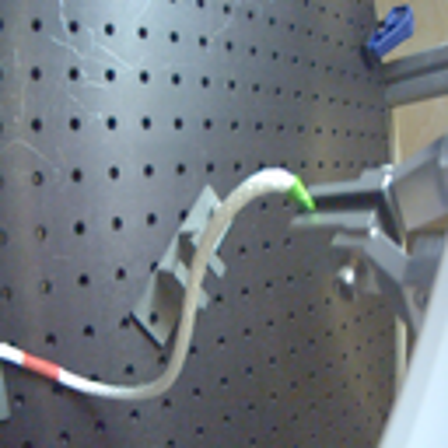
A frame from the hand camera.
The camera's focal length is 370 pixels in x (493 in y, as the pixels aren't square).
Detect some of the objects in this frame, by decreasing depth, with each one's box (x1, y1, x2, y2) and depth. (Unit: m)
1. blue clamp: [364, 4, 413, 66]; 0.386 m
2. gray metal bracket: [133, 186, 228, 346]; 0.239 m

